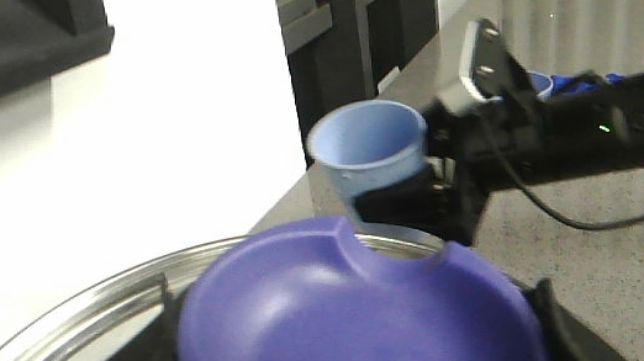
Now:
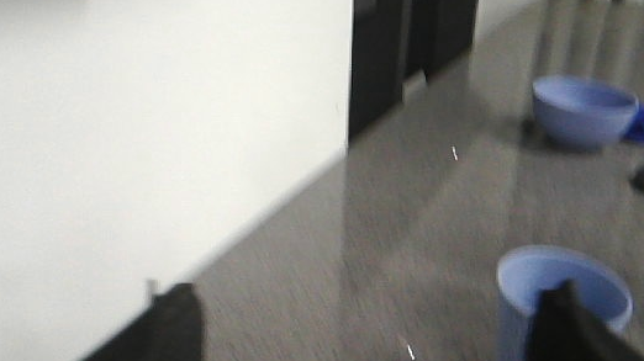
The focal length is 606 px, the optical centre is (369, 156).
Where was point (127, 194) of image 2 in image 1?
[114, 264]
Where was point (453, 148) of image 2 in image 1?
hidden
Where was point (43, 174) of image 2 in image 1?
[44, 267]
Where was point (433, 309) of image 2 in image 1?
hidden
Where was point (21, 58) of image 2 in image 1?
[10, 190]
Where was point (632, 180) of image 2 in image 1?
hidden
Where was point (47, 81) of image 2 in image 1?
[33, 201]
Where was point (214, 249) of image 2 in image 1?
hidden
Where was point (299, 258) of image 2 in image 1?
hidden
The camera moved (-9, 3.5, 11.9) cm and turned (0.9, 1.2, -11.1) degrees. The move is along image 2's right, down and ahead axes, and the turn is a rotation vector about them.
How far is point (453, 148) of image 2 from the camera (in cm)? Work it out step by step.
In image 1: hidden, so can't triangulate
Estimated depth ≈ 86.3 cm
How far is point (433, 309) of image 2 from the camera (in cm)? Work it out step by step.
In image 1: hidden, so can't triangulate
Estimated depth ≈ 52.6 cm
